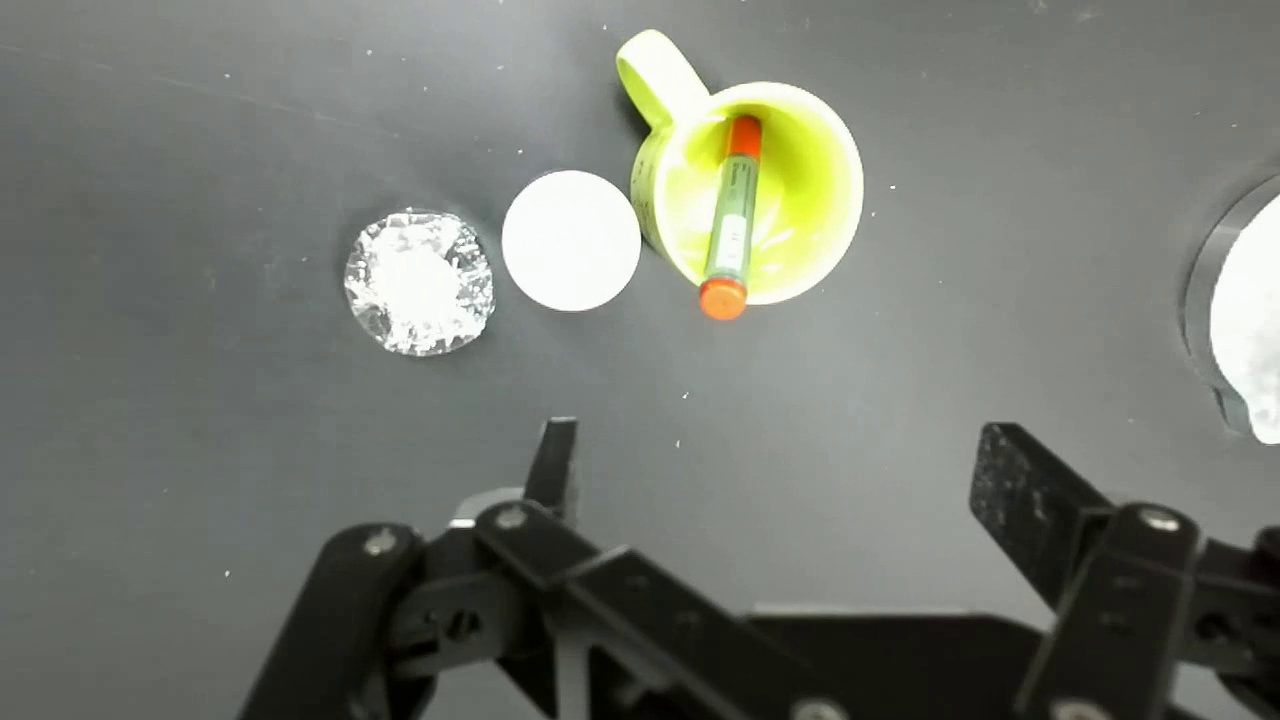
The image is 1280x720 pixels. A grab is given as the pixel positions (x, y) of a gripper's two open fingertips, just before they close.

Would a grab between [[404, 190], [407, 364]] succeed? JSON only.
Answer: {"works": true}

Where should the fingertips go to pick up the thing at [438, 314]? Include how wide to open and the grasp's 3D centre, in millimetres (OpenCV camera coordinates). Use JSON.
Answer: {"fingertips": [[355, 217], [491, 341]], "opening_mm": 90, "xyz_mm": [-112, -42, 375]}

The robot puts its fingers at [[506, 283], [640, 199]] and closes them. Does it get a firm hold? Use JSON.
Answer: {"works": true}

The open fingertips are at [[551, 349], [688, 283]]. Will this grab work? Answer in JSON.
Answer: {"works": false, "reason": "slips"}

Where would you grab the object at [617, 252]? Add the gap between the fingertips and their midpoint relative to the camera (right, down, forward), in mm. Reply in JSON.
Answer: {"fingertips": [[566, 329], [569, 131]], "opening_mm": 82, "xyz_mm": [-32, -55, 308]}

